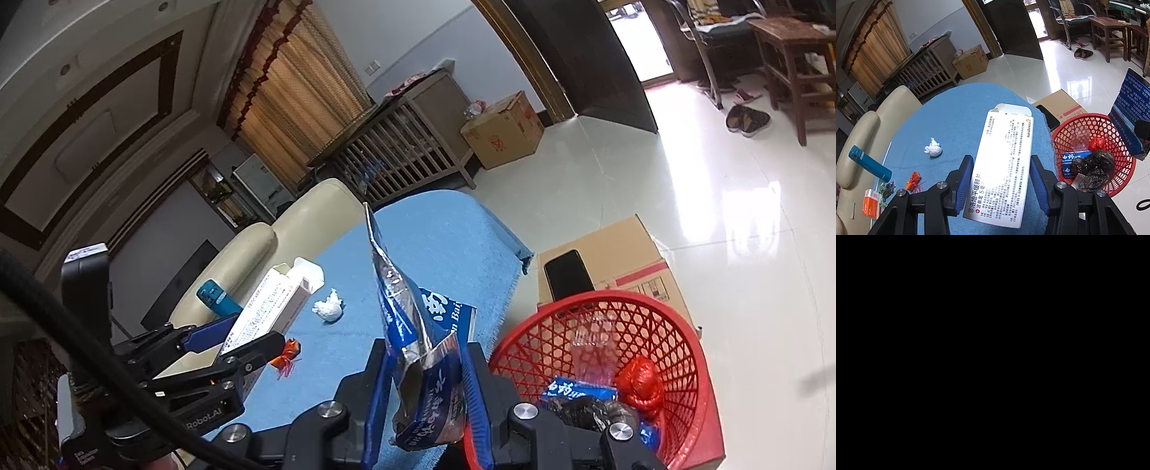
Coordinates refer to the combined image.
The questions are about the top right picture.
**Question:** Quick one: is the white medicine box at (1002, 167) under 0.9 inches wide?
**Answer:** Nope.

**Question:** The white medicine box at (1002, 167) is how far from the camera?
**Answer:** It's roughly 3.9 inches from the lens.

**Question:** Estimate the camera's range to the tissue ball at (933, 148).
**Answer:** It's roughly 14.8 inches from the lens.

